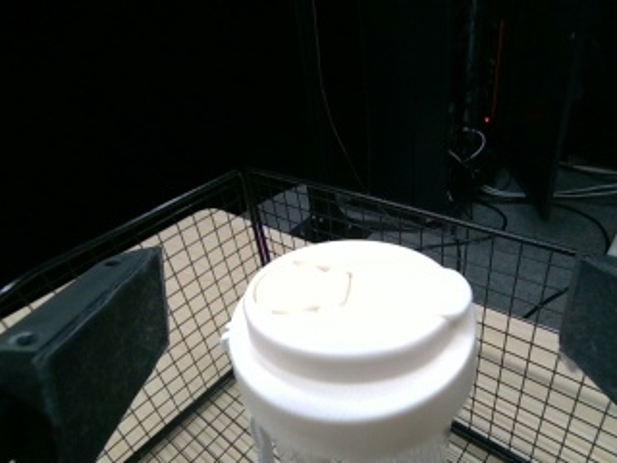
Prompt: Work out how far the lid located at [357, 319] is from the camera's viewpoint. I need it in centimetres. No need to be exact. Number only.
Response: 13

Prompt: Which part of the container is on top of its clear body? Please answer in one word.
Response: Lid

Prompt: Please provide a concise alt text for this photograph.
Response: A container with a white lid sits between two dark gripper jaws, with a black wire basket around it.

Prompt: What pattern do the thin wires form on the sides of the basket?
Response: The thin wires form a grid of small squares.

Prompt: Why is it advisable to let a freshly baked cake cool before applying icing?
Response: Icing tends to melt and slide off a cake that is still warm.

